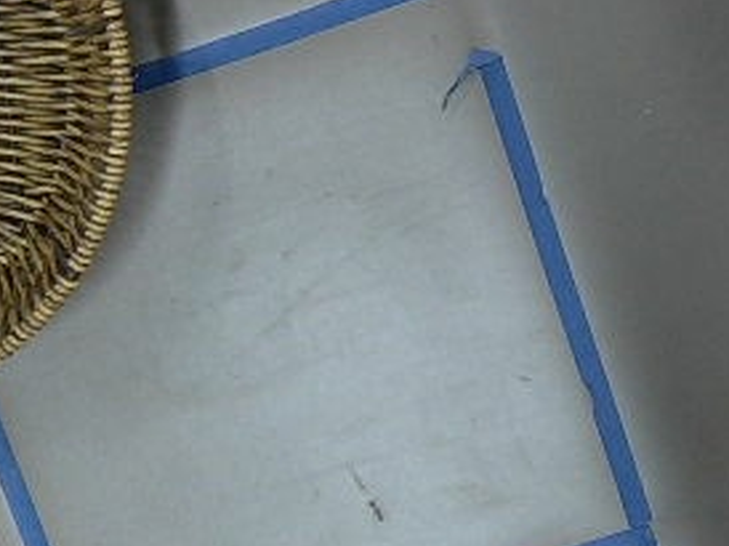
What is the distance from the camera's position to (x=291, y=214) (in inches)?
19.48

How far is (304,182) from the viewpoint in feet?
1.611

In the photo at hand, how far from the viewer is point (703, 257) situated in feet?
1.552

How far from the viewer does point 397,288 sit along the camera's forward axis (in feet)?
1.623

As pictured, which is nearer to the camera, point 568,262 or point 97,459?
point 568,262

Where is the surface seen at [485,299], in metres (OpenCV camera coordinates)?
(0.048, 0.011, 0.490)

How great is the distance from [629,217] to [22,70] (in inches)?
9.34

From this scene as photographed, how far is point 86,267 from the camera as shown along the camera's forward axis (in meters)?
0.472

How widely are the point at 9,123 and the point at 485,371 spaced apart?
0.206m

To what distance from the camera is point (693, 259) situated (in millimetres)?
474

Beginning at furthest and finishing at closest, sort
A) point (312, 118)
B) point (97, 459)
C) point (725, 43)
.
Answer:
point (97, 459)
point (312, 118)
point (725, 43)

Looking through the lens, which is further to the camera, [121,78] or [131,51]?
[131,51]

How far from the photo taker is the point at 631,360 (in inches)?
19.15

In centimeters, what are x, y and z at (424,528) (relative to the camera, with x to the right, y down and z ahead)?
(2.5, 10.4, 51.4)

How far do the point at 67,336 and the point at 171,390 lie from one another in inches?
1.80

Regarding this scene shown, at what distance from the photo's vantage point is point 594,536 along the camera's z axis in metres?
0.504

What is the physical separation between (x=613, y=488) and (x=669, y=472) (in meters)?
0.024

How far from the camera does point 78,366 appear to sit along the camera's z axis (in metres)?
0.521

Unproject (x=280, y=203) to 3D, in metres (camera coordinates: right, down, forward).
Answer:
(-0.032, -0.027, 0.494)

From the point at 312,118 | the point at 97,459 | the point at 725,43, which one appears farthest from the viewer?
the point at 97,459

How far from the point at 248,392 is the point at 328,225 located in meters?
0.076

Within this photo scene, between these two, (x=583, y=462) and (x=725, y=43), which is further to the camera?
(x=583, y=462)

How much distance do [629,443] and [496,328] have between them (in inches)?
2.81
